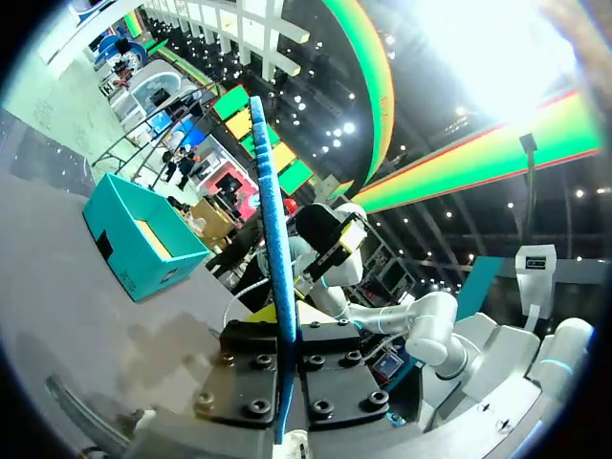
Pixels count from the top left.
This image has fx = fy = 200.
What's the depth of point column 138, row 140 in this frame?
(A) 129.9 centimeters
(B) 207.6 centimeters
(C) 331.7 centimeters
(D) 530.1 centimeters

C

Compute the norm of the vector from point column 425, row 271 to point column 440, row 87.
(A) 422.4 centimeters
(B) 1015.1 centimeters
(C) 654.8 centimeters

C

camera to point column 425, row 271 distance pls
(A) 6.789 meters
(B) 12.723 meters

A

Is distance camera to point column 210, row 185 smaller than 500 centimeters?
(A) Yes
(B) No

B

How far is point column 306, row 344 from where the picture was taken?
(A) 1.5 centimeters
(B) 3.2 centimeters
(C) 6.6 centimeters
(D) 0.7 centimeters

C

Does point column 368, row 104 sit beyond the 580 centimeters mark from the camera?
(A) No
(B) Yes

A

